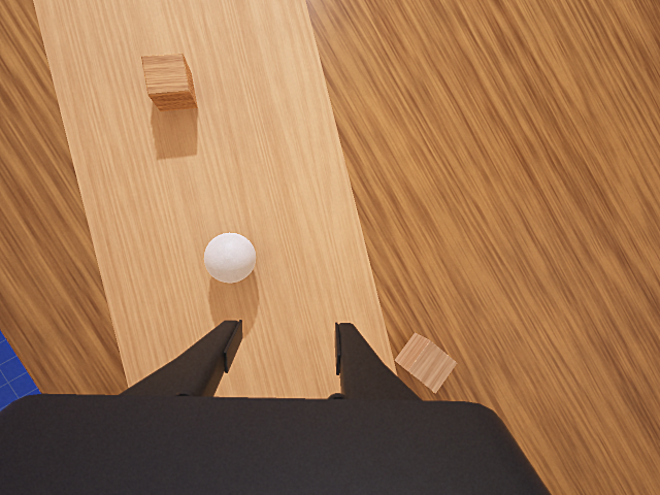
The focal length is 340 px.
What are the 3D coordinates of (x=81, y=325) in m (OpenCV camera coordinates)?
(-0.197, 0.062, 0.268)

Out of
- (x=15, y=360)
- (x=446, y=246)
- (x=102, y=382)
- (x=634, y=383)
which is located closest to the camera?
(x=102, y=382)

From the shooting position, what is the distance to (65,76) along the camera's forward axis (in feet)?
0.90

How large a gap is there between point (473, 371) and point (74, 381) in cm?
34.4

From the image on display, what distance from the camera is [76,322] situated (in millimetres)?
268

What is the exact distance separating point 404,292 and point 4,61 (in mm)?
380

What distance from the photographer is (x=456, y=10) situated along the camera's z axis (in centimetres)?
33.5

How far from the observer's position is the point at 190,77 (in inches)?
10.86

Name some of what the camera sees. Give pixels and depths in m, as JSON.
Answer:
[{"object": "ball", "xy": [229, 258], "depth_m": 0.250}, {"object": "cube", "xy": [426, 362], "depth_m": 0.282}]

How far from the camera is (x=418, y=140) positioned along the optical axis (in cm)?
32.3

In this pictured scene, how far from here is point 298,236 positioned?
29.9cm

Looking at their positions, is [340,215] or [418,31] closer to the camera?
[340,215]

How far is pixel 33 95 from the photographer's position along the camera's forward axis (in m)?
0.27

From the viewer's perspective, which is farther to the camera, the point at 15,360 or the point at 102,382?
the point at 15,360

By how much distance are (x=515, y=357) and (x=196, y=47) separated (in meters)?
0.41

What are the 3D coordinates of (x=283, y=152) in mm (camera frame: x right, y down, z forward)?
(-42, -85, 300)

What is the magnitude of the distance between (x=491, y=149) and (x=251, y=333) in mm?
289

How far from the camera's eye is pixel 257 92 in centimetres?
29.8
